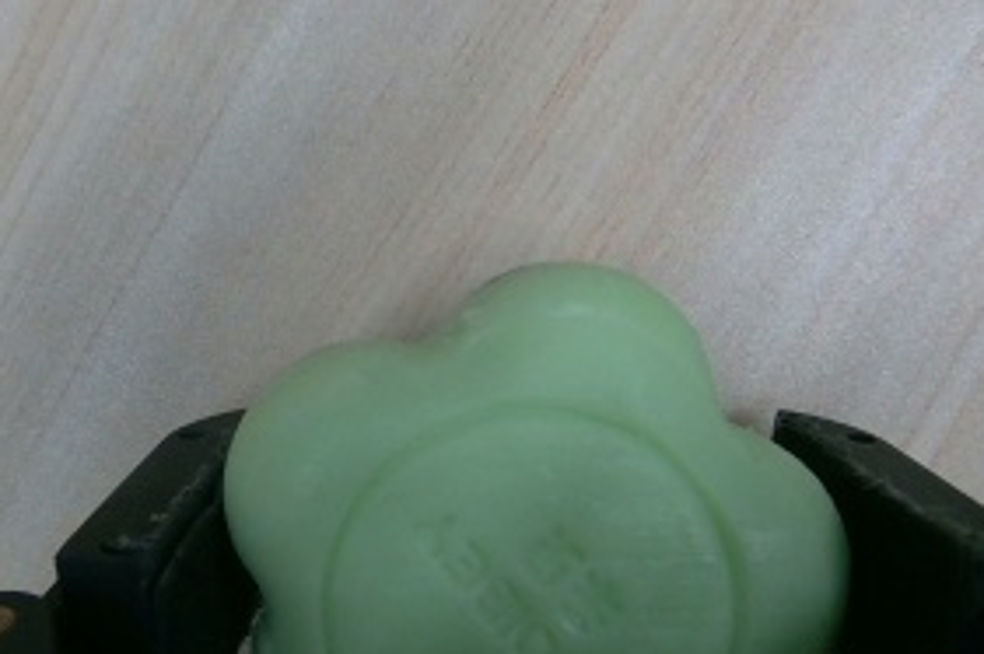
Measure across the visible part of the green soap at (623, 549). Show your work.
Actual size ≈ 5.5 cm
Edge pixels: (239, 549), (845, 549)
Apparent size = 845 − 239 = 606 px
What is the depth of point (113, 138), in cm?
10.2
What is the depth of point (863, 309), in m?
0.10
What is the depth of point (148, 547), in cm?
6.5
